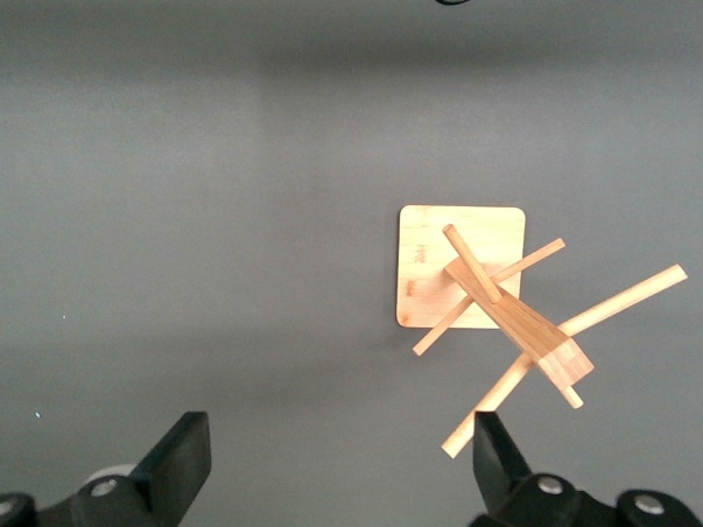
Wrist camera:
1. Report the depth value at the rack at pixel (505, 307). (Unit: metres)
0.349 metres
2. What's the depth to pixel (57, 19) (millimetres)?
564 millimetres
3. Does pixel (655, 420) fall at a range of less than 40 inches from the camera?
Yes
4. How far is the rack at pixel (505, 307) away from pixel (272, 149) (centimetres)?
36.7 centimetres
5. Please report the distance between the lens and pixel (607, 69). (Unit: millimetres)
554 millimetres
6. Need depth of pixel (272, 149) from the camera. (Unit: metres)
0.581 metres
